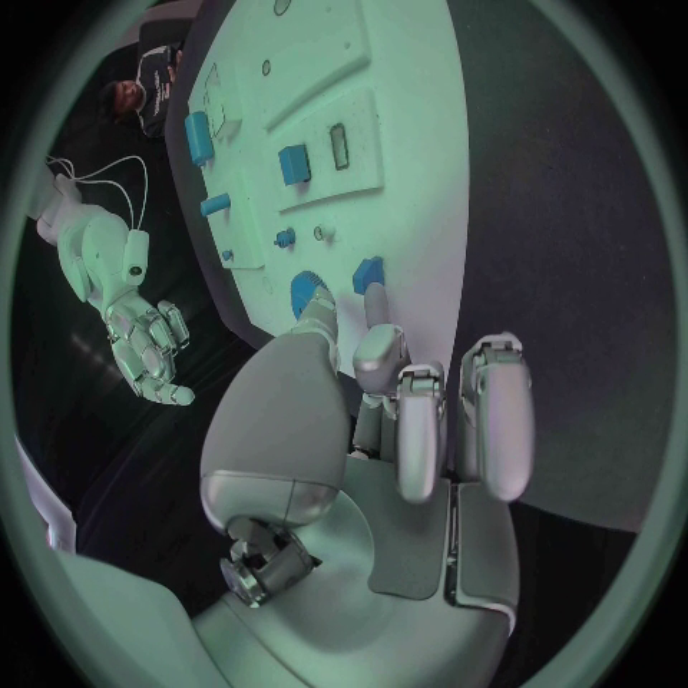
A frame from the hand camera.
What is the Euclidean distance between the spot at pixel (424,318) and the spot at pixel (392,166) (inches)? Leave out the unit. 3.7
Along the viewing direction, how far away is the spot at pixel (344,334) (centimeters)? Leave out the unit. 22.4
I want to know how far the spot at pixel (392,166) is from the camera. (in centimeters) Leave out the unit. 10.2
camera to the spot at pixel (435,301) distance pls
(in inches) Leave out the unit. 5.4
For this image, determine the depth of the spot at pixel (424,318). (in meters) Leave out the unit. 0.151
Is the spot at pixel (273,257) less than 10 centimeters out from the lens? no
